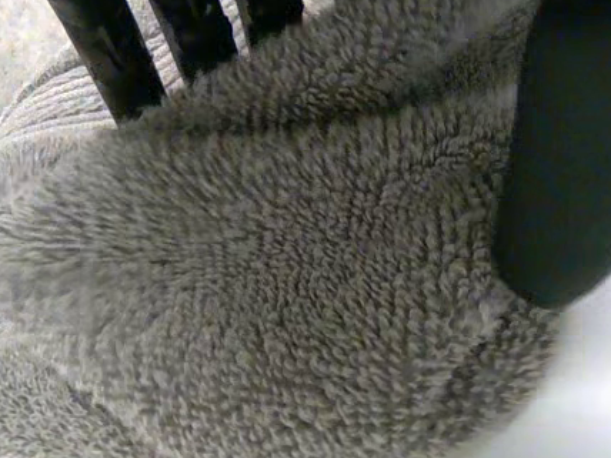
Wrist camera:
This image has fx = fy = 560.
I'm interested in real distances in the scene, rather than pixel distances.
Measure point column 9, row 54 to point column 10, row 37, straight line. Use a full sentence. Answer: Between point column 9, row 54 and point column 10, row 37, the distance is 0.020 m.
How far away from the viewer does point column 9, row 54 sit? Tell me briefly. Answer: The depth at point column 9, row 54 is 0.633 m.
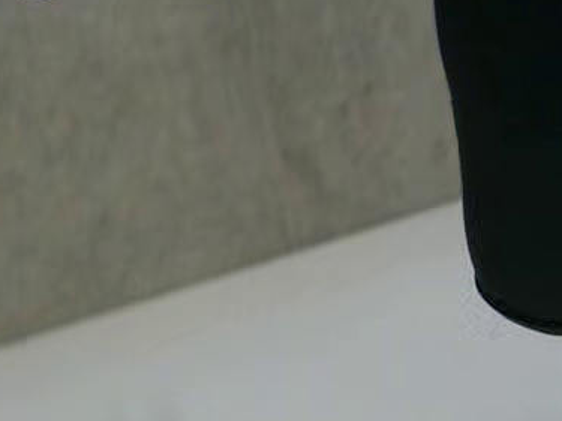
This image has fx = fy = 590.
Measure point column 346, row 264 to point column 222, row 402, straight line. Use a full sentence. Answer: Between point column 346, row 264 and point column 222, row 402, the distance is 0.246 m.
How far away from the viewer does point column 346, row 264 sit? Tell me briefly. Answer: The depth at point column 346, row 264 is 0.654 m.
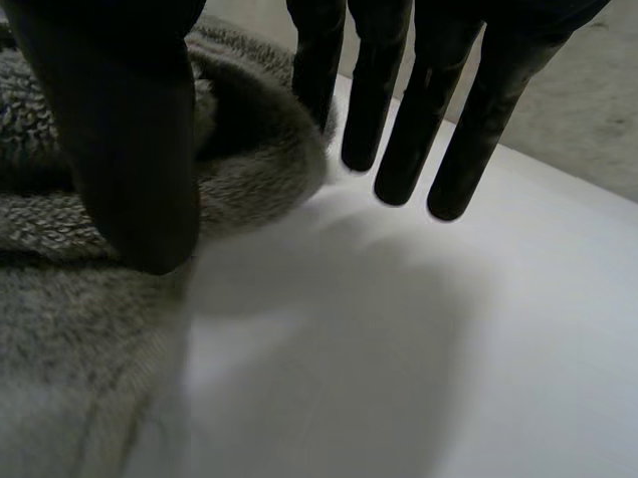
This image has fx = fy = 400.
Measure point column 474, row 57 to point column 627, row 151, straight line. Use a full sentence. Answer: Between point column 474, row 57 and point column 627, row 151, the distance is 0.232 m.
How far away from the viewer does point column 570, row 129 sit? Tell me briefly. Answer: The depth at point column 570, row 129 is 0.511 m.
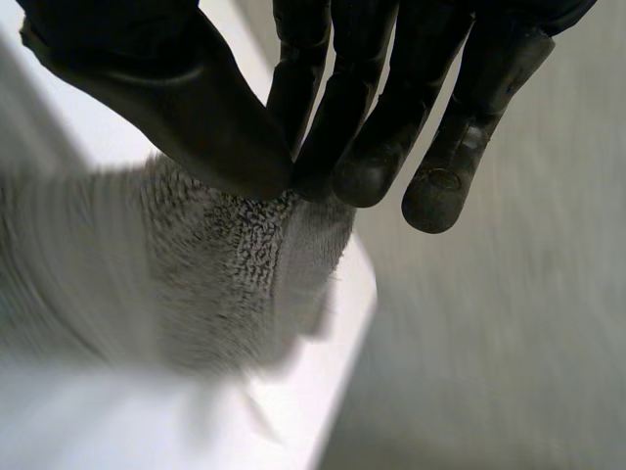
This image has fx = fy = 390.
Measure point column 623, row 208 to point column 603, row 24, straight line. Use a full sentence. Answer: Between point column 623, row 208 and point column 603, row 24, the distance is 0.241 m.
How far away from the viewer does point column 603, row 24 sit? Tell me briefly. Answer: The depth at point column 603, row 24 is 0.482 m.
